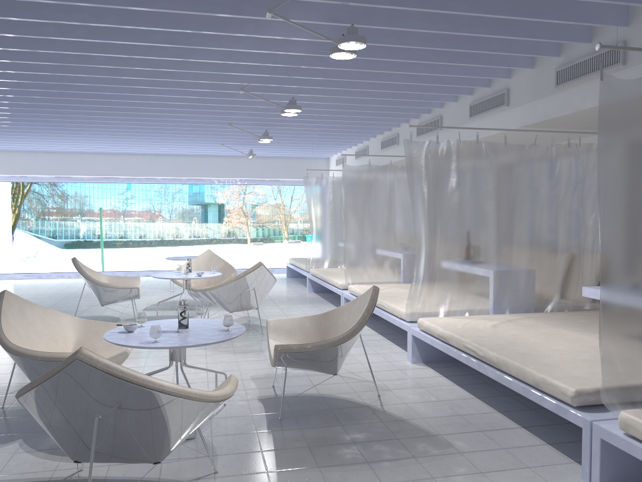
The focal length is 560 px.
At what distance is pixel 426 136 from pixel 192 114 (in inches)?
113

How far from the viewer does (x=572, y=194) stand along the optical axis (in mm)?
4907

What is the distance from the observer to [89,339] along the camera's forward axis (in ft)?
12.5

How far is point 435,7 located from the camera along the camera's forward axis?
10.9 ft

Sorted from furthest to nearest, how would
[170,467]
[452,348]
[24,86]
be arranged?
[24,86] → [452,348] → [170,467]

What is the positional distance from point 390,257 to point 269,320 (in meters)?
3.18

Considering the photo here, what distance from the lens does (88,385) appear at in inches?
79.0

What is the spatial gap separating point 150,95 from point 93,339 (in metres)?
2.84

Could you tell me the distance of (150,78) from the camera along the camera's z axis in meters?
4.98

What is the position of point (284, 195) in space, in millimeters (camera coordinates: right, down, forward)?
(-873, -1100, 13458)

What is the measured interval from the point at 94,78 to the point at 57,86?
531 millimetres

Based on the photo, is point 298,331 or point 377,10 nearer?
point 377,10

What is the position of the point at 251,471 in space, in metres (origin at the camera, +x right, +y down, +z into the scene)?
(-0.33, 1.11, 2.68)

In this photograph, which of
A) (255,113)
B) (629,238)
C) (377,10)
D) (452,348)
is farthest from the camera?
(255,113)

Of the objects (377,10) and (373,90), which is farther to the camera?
(373,90)

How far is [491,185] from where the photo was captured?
4.74 meters

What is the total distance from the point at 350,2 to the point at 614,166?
1709 millimetres

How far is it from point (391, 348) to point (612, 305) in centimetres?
279

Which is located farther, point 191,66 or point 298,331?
point 191,66

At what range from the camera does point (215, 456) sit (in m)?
2.84

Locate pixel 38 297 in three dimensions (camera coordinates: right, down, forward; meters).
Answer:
(-4.25, 0.85, 8.37)

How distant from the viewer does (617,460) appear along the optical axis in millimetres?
2482

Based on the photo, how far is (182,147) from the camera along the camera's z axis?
10128mm
